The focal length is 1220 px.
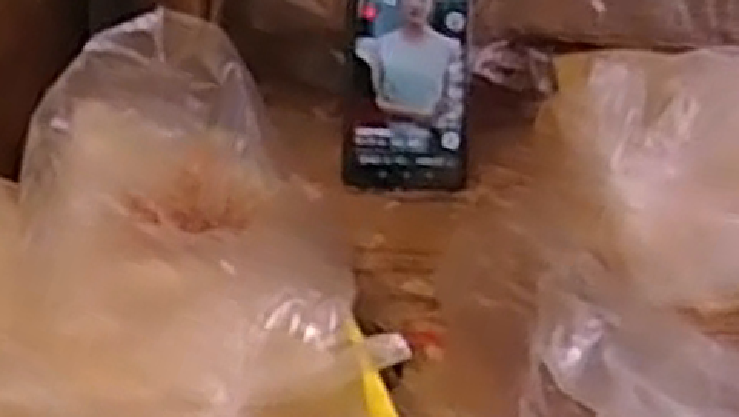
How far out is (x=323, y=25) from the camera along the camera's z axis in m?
0.787

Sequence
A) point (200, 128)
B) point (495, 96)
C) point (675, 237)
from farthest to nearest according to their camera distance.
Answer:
point (495, 96) → point (200, 128) → point (675, 237)

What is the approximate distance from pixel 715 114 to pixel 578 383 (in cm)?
20.8

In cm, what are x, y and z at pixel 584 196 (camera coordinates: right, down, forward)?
(11.7, -0.6, 68.0)

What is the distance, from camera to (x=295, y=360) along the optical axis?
1.759 feet

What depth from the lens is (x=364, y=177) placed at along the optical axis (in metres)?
0.748

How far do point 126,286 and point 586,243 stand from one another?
24.2 centimetres

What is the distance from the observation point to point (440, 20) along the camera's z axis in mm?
756

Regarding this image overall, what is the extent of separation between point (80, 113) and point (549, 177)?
0.892 ft

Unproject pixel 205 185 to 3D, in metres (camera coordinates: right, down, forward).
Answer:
(-0.093, -0.013, 0.688)

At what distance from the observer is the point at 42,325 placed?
22.96 inches

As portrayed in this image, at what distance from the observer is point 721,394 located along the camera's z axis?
0.572 meters

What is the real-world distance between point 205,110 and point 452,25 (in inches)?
6.41

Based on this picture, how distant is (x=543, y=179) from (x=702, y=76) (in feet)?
0.357

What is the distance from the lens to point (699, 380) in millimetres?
580

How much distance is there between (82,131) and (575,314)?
0.967 feet

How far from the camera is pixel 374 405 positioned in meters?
0.528

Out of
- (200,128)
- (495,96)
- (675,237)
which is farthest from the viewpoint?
(495,96)

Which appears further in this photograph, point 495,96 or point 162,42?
point 495,96

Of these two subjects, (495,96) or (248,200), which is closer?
(248,200)

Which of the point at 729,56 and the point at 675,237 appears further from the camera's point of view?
the point at 729,56

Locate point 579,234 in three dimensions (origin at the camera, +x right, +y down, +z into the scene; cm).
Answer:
(11.1, 1.4, 65.8)

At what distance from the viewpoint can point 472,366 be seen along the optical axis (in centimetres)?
61.0
